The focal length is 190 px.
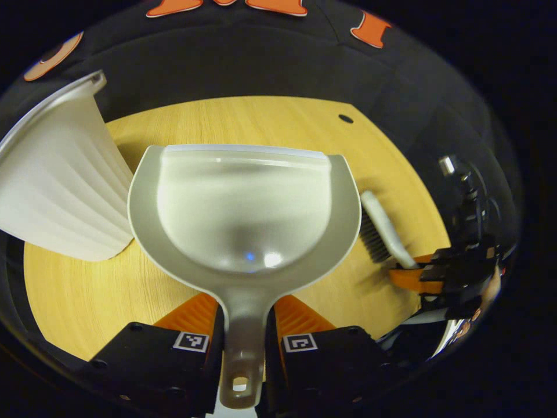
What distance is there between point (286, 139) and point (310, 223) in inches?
8.93

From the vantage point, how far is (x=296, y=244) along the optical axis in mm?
161

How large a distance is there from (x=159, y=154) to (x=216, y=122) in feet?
0.71

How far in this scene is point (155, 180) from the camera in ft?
0.47

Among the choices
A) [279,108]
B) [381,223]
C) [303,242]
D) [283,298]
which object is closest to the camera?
[283,298]

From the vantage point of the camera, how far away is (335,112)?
45.0cm

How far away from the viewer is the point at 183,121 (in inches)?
11.87

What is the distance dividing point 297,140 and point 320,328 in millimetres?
336

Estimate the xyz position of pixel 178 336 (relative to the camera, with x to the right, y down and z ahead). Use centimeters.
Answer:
(-4.1, 6.6, 5.6)

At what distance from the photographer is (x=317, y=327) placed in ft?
0.26

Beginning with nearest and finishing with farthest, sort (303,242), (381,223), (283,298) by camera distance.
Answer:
(283,298)
(303,242)
(381,223)

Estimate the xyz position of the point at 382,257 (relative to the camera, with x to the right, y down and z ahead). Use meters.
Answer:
(0.161, 0.080, 0.243)

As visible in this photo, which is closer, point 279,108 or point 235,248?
point 235,248

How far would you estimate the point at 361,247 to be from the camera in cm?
24.5

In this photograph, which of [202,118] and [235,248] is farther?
[202,118]

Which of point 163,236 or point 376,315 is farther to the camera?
point 376,315

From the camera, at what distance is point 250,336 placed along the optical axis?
3.36 inches

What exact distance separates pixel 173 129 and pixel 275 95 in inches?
11.65

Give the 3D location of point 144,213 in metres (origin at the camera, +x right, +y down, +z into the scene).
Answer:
(-0.109, 0.004, 0.124)

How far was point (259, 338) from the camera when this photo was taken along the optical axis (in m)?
0.08

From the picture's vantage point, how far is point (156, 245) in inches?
4.53

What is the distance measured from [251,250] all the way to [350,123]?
18.84 inches

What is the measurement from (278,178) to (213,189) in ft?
0.20
